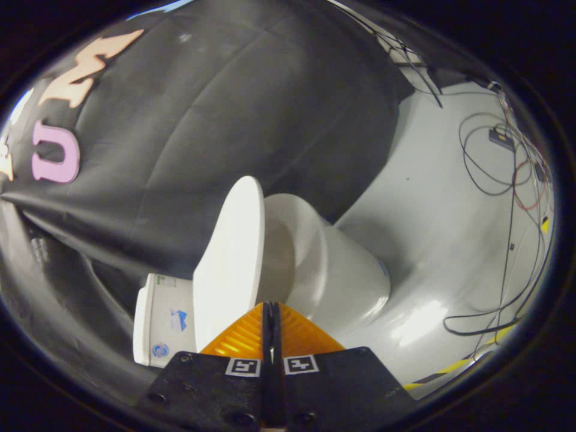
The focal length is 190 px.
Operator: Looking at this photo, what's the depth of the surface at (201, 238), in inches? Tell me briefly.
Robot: 22.6 inches from the camera.
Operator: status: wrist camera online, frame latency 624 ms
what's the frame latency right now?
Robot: the frame latency is 624 ms.
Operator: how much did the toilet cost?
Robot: i can't tell what the toilet cost from a photo.
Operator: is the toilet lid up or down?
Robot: the toilet lid is up.
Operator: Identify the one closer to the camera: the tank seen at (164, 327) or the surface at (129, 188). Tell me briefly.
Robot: The tank seen at (164, 327) sits closer.
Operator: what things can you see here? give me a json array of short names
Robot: ["toilet", "black sheeting", "big letters", "cables", "grey floor", "black and yellow striped tape", "gripper with orange fingers"]
